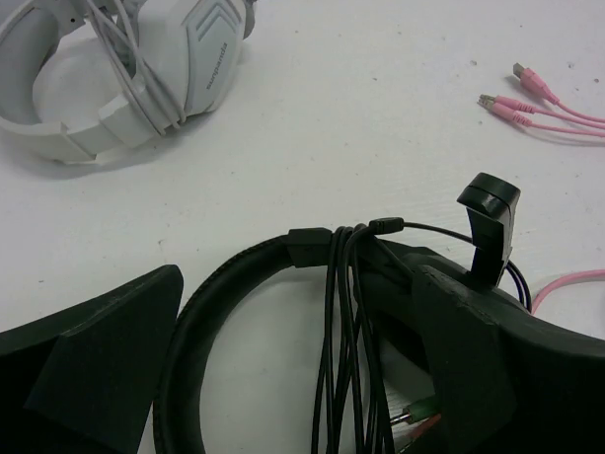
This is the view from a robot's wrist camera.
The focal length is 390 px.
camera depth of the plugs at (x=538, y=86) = 0.321 meters
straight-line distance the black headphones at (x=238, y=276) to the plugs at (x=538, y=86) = 0.297 meters
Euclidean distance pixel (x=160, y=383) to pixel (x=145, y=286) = 0.085 meters
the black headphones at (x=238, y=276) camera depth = 0.213 meters
